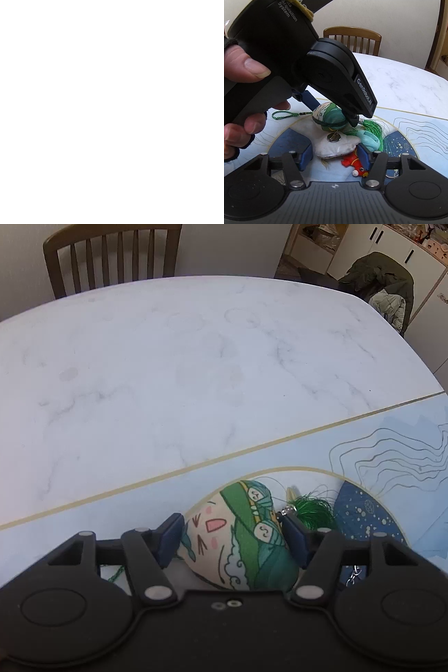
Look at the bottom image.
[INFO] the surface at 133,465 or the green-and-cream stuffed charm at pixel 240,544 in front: The green-and-cream stuffed charm at pixel 240,544.
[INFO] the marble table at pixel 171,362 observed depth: 0.231 metres.
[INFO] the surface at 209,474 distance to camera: 0.185 metres.
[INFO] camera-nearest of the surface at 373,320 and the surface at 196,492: The surface at 196,492.
